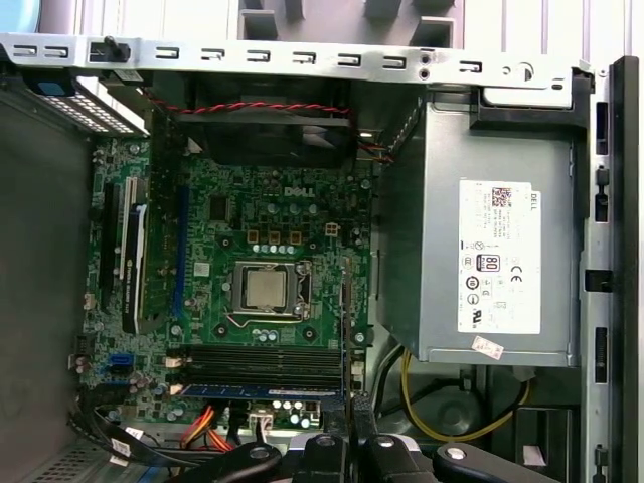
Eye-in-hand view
Q: At what distance from the camera does the point at x=400, y=357 appear?
A: 0.341 m
Q: Compute the depth of the grey power supply @ x=493, y=252 in camera coordinates.
A: 0.203 m
Q: How far does the point at x=51, y=216 lie from the point of view of this shot?
A: 0.302 m
Q: Between the point at x=590, y=65 and the point at x=64, y=148, which is at greater depth?
A: The point at x=64, y=148
Q: depth from camera for the point at x=37, y=180
A: 0.286 m
